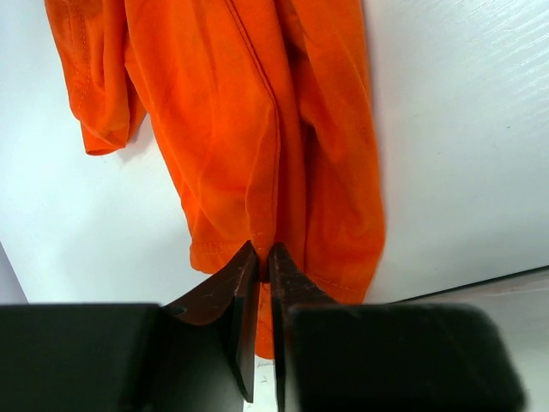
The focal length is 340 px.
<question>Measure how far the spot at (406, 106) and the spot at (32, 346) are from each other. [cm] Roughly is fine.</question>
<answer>around 14cm</answer>
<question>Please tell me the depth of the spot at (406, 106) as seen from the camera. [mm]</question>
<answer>around 140mm</answer>
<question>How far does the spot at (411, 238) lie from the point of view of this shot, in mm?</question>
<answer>around 152mm</answer>
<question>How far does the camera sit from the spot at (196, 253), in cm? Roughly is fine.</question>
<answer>around 20cm</answer>
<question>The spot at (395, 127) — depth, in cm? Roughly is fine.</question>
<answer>around 14cm</answer>
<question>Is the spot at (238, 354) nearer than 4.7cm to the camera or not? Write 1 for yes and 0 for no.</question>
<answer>0</answer>
